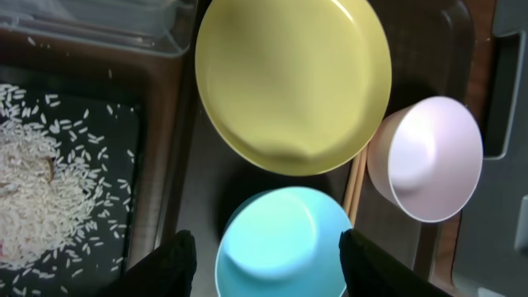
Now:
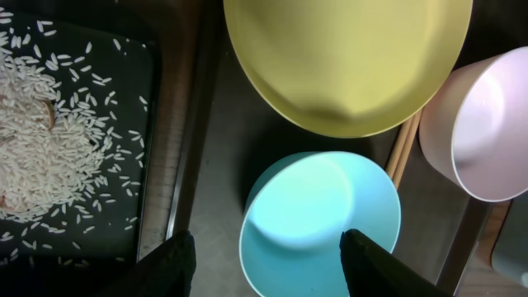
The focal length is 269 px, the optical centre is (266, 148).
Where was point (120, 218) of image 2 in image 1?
[107, 259]
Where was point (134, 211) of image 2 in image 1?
[121, 252]
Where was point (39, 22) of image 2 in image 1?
[46, 96]
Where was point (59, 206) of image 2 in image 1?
[51, 252]
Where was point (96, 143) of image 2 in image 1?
[88, 192]
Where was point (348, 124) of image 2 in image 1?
[305, 164]
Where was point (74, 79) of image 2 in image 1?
[72, 139]
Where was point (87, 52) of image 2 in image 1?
[84, 117]
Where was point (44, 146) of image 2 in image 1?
[42, 197]
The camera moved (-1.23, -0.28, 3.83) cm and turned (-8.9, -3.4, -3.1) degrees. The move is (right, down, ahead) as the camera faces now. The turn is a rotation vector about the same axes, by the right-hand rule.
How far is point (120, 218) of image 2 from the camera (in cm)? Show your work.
Same point in image 1: (107, 259)
Lens distortion: small
With the camera's turn undone = (107, 259) rotated by (8.9, 3.4, 3.1) degrees = (130, 203)
Disparity in y = 203 - 218 = -15 px
Pixels from centre = 203 - 148 = 55 px
Depth = (focal length × move down - pixels from centre × move ahead) / disparity = (269 × (-0.28) - 55 × 3.83) / (-15) = (-75.32 - 210.65) / (-15) = -285.97 / (-15) = 19.1 cm
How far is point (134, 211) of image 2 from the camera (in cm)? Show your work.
Same point in image 1: (121, 252)
Lens distortion: small
With the camera's turn undone = (121, 252) rotated by (8.9, 3.4, 3.1) degrees = (143, 197)
Disparity in y = 197 - 211 = -14 px
Pixels from centre = 197 - 148 = 49 px
Depth = (focal length × move down - pixels from centre × move ahead) / disparity = (269 × (-0.28) - 49 × 3.83) / (-14) = (-75.32 - 187.67) / (-14) = -262.99 / (-14) = 18.8 cm
